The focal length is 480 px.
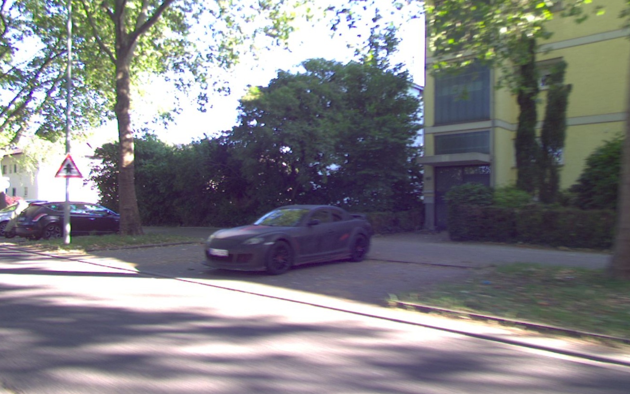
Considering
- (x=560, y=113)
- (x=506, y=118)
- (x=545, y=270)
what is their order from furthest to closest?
(x=506, y=118), (x=560, y=113), (x=545, y=270)

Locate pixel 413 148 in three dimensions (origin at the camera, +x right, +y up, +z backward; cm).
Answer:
(353, 170, -1714)

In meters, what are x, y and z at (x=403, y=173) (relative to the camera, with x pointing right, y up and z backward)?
(3.66, 0.96, -19.59)

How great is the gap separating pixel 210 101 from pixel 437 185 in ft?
32.9

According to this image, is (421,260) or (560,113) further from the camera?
(560,113)

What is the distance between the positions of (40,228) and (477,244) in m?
14.5

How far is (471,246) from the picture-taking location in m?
13.3

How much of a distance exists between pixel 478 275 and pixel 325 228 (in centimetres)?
323

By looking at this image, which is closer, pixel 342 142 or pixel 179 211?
pixel 342 142

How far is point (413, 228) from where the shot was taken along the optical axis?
1849 cm

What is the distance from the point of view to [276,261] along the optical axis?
9.01 metres

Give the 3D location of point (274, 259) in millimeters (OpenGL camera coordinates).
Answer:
(-764, -1142, -9011)

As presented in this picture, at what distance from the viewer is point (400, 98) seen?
22329mm

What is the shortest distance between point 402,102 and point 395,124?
1360mm

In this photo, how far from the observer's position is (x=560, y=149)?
47.4 feet

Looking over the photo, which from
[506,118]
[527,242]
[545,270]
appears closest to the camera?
[545,270]

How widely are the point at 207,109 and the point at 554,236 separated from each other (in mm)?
14168

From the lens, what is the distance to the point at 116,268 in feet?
34.4

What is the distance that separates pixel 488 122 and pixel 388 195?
14.7ft

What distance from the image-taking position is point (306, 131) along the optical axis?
1747 cm

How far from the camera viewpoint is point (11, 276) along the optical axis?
9.60m

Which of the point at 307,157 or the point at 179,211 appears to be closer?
the point at 307,157

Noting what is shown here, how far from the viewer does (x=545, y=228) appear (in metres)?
12.9
